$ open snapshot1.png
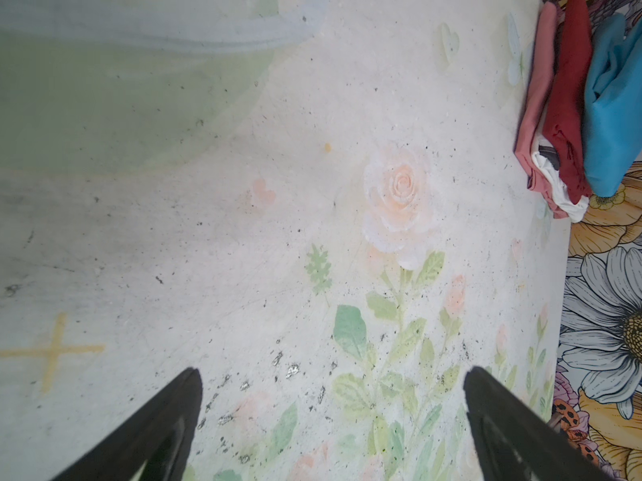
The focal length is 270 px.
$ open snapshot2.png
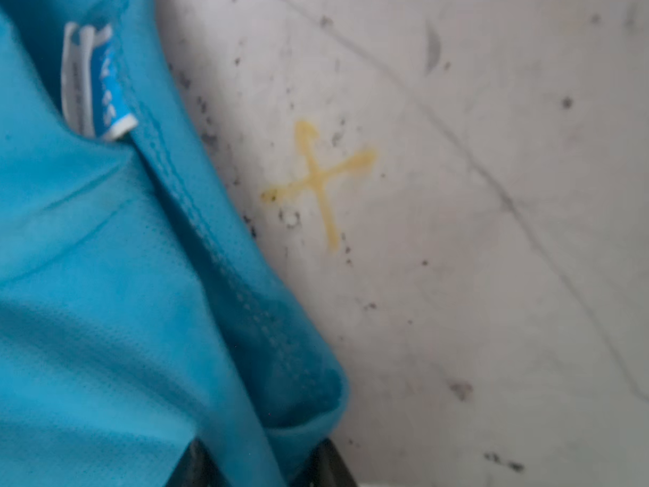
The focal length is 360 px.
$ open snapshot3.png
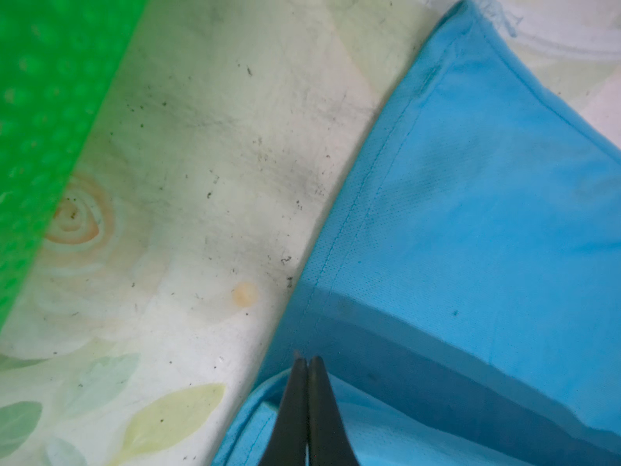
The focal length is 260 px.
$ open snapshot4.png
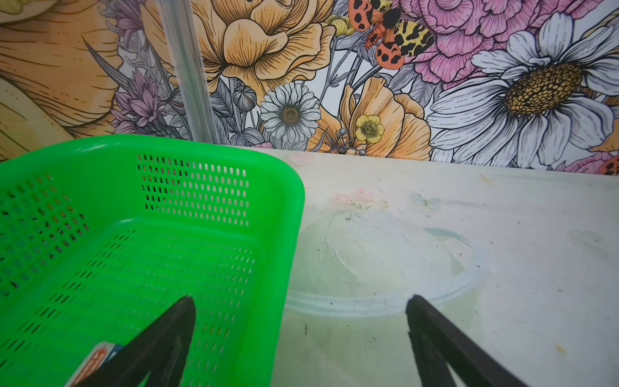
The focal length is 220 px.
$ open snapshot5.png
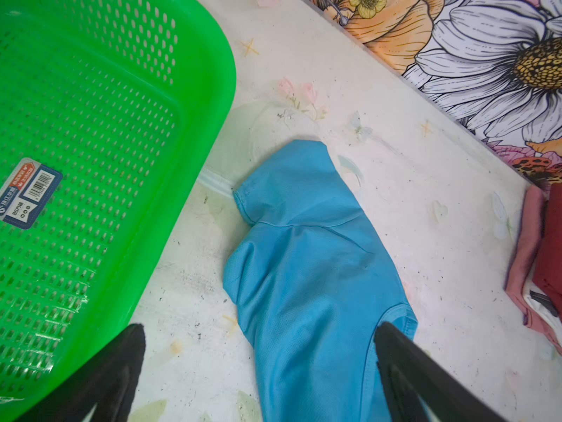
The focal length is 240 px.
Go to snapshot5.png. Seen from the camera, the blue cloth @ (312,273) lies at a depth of twenty-nine centimetres.
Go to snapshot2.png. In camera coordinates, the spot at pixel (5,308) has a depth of eight centimetres.
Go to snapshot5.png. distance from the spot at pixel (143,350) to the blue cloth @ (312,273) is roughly twenty-two centimetres
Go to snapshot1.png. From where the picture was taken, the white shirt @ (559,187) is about forty-three centimetres away.
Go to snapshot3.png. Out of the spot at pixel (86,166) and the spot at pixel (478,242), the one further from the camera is the spot at pixel (478,242).
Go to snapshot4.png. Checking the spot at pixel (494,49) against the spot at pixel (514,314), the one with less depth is the spot at pixel (514,314).
